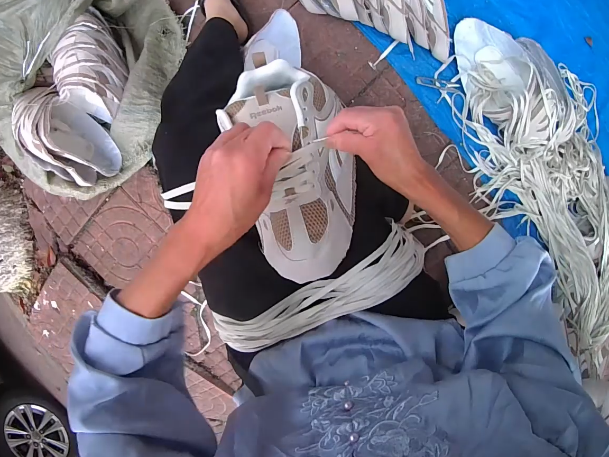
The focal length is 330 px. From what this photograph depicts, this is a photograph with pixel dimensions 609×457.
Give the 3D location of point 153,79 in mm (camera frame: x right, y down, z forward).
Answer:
(-318, -322, 589)

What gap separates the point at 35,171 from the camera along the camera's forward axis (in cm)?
54.0

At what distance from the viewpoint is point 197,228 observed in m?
0.245

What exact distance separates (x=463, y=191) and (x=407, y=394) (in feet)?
1.898

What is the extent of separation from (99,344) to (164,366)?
0.105 metres

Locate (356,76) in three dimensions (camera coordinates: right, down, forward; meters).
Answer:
(0.119, -0.323, 0.640)

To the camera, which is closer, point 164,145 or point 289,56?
point 164,145

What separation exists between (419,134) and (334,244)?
1.489 ft

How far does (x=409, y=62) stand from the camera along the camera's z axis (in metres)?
0.612

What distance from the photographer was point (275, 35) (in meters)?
0.594

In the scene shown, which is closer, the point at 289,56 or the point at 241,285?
the point at 241,285

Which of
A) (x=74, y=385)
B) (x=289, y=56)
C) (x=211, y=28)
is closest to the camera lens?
(x=74, y=385)

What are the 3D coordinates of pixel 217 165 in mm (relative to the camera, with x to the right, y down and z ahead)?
(-66, -48, 239)

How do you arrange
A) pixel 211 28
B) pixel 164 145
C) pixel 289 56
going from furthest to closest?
pixel 289 56, pixel 211 28, pixel 164 145

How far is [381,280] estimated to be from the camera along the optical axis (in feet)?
1.197

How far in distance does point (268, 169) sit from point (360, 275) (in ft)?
0.578

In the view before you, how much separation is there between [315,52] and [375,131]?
465 mm

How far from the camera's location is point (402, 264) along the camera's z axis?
372 millimetres

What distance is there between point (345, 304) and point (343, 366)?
0.075 m

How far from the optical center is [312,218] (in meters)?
0.330

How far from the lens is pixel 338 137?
0.305 m

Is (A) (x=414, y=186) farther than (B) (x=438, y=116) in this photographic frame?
No

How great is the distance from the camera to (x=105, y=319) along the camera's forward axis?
0.238 m
